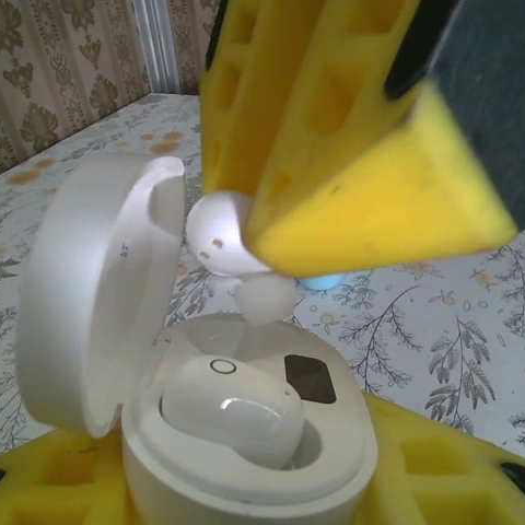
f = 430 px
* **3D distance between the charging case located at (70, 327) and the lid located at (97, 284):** 0.2 inches
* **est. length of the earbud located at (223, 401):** 0.8 inches
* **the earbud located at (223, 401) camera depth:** 2.3 inches
